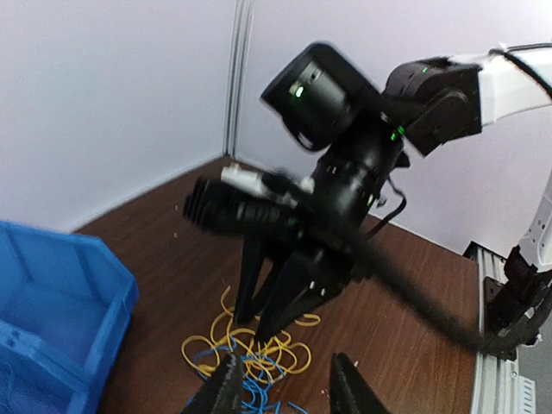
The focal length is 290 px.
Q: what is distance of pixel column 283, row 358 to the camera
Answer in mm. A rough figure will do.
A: 331
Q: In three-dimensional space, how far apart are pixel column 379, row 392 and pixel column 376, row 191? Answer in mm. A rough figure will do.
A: 256
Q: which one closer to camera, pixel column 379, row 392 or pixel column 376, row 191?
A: pixel column 376, row 191
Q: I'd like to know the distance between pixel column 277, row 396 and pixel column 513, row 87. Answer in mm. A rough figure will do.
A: 388
